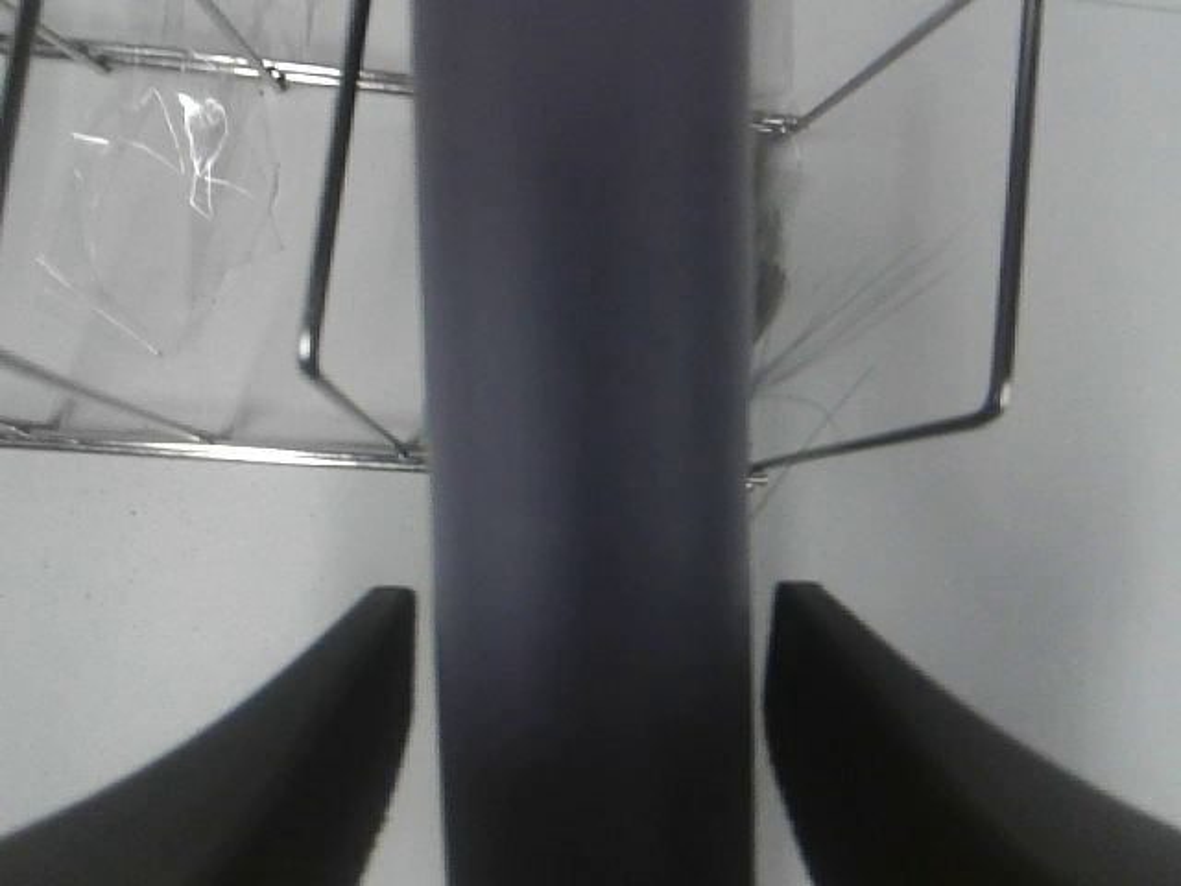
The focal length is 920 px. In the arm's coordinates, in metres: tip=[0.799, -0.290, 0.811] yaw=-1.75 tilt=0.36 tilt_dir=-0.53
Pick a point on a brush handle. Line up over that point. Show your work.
Brush handle: pixel (582, 464)
Where the gripper would land: (592, 651)
Offset right in the image ≈ -0.005 m
Offset up in the image ≈ 0.026 m
Image right, in the arm's axes = (cos(yaw), sin(yaw)) = (cos(-1.75), sin(-1.75)) = (-0.178, -0.984)
Image up, in the arm's axes = (-sin(yaw), cos(yaw)) = (0.984, -0.178)
Move = offset right · image right + offset up · image up = -0.005 · (-0.178, -0.984) + 0.026 · (0.984, -0.178) = (0.026, 0.000) m
Goal = tip + move = (0.799, -0.290) + (0.026, 0.000) = (0.825, -0.290) m
Distance to move = √(0.026² + 0.000²) = 0.026 m
Lined up already (within 0.02 m)? 0.026 ≥ 0.02, so no
